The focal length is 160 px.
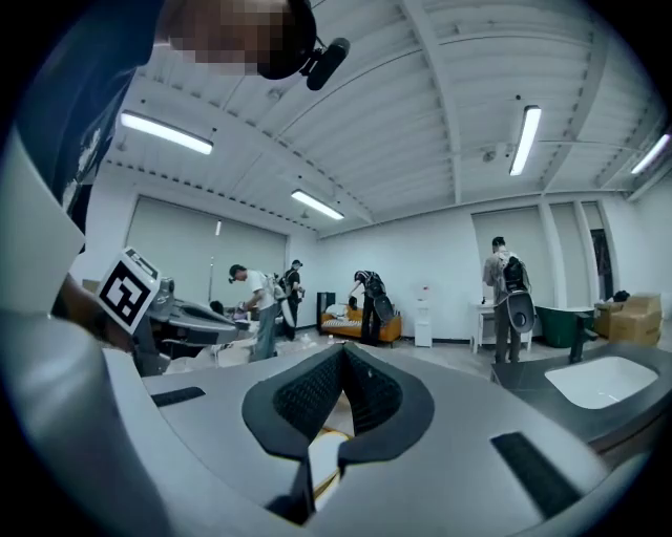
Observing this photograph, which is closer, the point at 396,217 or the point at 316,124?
the point at 316,124

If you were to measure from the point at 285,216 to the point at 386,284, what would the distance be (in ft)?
9.646

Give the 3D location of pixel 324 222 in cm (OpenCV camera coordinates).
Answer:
(-52.0, -122.5, 419.3)

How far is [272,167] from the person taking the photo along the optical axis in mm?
2021

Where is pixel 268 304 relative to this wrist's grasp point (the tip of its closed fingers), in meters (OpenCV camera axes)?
(-0.986, 0.428, 1.828)

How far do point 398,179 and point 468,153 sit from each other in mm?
1148

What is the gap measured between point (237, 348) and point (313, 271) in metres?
2.870

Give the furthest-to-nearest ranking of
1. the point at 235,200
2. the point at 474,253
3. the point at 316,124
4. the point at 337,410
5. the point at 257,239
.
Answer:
the point at 257,239
the point at 235,200
the point at 474,253
the point at 316,124
the point at 337,410

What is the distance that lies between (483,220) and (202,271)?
5527 millimetres

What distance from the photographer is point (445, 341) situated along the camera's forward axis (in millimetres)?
2553

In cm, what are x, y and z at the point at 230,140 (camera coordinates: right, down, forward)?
(-140.9, -159.0, 139.5)

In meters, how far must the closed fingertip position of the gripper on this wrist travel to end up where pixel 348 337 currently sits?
3.443

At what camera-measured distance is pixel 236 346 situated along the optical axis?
2096mm

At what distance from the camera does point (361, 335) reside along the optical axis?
2.821 metres

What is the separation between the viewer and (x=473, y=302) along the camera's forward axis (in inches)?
93.51

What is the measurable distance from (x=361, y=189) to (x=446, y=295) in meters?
2.514

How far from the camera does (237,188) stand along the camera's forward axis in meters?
2.410

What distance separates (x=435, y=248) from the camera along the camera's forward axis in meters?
2.896

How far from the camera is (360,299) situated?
3760 mm

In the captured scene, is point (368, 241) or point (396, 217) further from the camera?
point (368, 241)

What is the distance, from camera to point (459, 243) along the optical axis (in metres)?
2.634

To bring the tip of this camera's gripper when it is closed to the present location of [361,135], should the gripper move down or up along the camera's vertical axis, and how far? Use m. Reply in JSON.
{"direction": "up", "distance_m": 1.627}

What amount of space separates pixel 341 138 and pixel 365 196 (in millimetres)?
1379

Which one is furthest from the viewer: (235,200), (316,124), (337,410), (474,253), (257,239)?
(257,239)

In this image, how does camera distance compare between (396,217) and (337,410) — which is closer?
(337,410)

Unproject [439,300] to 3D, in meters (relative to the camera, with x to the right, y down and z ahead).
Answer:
(1.813, 0.620, 2.740)

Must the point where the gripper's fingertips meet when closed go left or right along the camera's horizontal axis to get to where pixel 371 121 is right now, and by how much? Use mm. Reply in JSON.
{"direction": "right", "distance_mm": 300}
